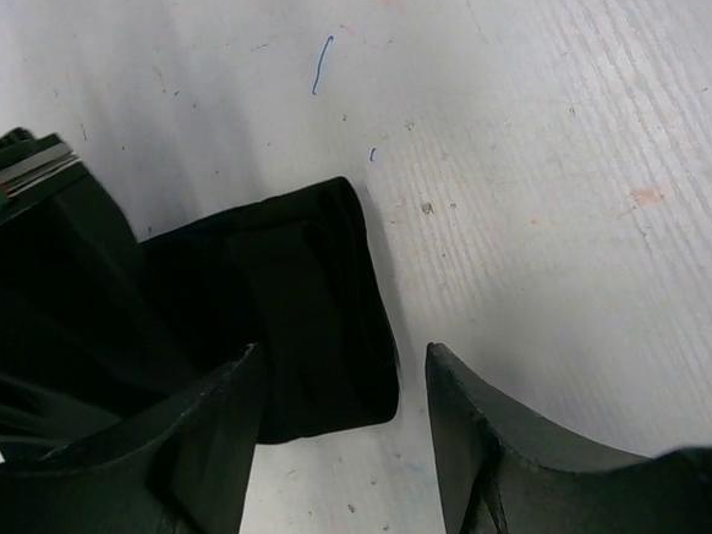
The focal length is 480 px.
How much is the distance from point (x=456, y=307) to point (x=684, y=374)? [inches]
Answer: 2.9 inches
Tell me how far into the scene point (x=488, y=17) sits, measured from the camera. [inches]
Answer: 6.6 inches
What distance is point (x=607, y=61) from the camera at? [inches]
Answer: 5.9 inches
If you measured from the camera, would point (x=449, y=229) or point (x=130, y=361) be closer?
Answer: point (x=130, y=361)
